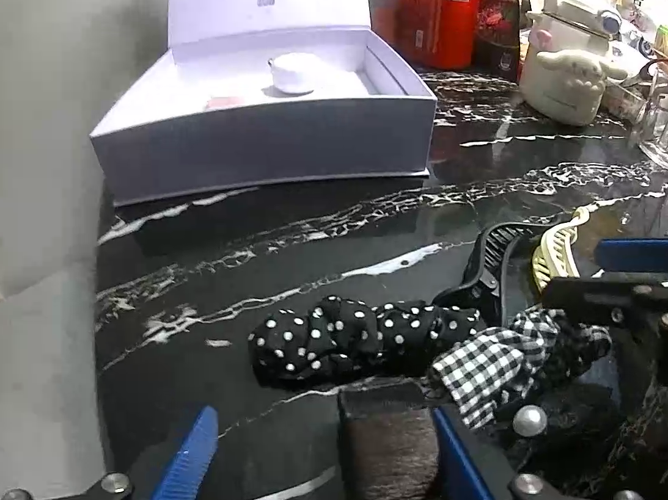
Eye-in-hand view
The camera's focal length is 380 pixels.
Q: How much is the width of the polka-dot scrunchie at (x=340, y=340) (inches)? Roughly is fine.
A: 1 inch
Q: Length of the polka-dot scrunchie at (x=340, y=340) (inches)? Roughly is fine.
A: 3 inches
Q: From where this photo was taken, how far away is the polka-dot scrunchie at (x=340, y=340) (inches)? Roughly is fine.
A: 6 inches
